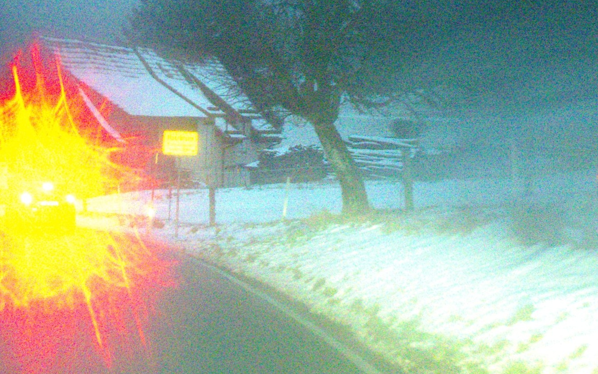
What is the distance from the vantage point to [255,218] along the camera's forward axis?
134ft

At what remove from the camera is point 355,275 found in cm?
1997

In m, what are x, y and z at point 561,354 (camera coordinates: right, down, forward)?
(1.78, 1.13, 10.40)

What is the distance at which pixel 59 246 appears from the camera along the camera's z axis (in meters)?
43.9

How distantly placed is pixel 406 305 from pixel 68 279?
10.7m

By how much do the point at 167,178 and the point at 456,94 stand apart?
11591 millimetres

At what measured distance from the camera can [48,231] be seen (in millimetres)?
43938

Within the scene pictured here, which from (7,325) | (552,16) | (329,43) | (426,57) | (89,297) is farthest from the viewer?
(552,16)

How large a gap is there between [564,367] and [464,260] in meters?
7.42

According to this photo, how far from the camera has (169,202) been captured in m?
41.2

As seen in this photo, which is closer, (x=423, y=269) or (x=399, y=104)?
(x=423, y=269)

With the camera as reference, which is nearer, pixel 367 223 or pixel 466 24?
pixel 367 223

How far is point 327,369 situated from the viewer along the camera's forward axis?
12.5 meters

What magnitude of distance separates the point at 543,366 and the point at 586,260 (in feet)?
13.6

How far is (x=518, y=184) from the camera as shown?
20.2 meters

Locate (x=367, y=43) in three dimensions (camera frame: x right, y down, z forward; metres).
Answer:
(1.28, -2.64, 28.52)

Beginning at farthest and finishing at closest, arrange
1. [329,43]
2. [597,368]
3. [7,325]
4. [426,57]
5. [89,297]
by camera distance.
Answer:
1. [329,43]
2. [426,57]
3. [89,297]
4. [7,325]
5. [597,368]

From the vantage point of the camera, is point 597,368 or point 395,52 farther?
point 395,52

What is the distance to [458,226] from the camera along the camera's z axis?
21.9m

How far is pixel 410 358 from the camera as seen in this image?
1291 cm

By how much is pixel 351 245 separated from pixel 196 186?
16028mm

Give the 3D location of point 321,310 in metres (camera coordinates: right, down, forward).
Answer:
(0.27, 1.49, 18.69)

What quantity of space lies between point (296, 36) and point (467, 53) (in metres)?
4.59
